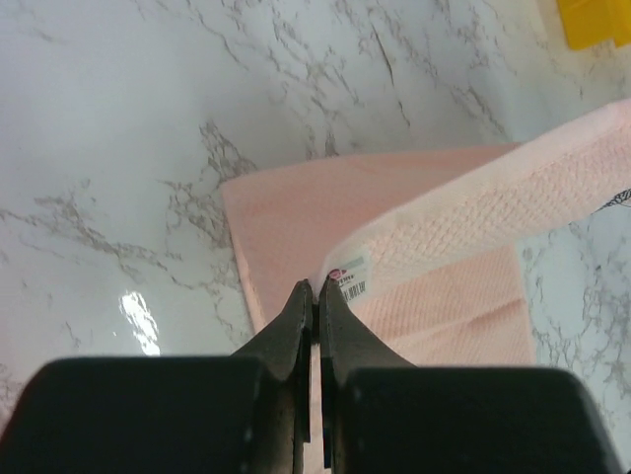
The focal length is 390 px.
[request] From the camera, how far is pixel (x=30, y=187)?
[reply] 24 centimeters
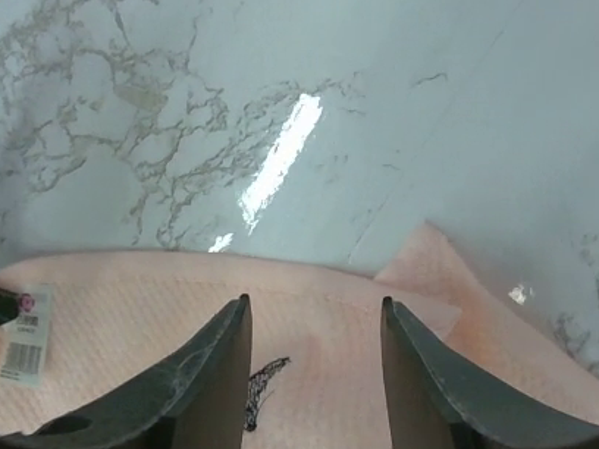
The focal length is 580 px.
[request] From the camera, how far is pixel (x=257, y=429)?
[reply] 21 centimeters
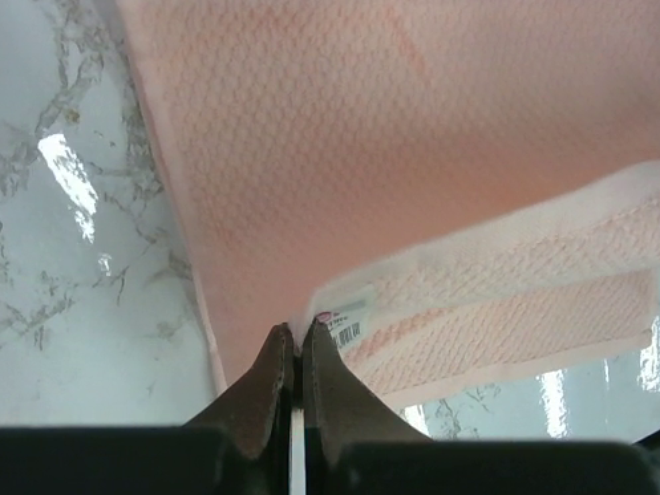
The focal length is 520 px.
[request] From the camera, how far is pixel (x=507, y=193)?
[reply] 23 centimeters
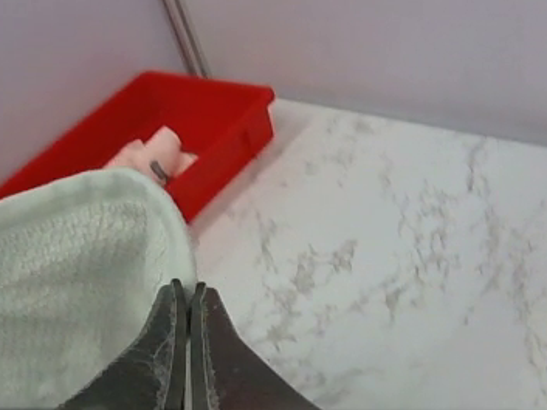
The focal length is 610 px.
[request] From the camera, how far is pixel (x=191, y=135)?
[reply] 95 centimeters
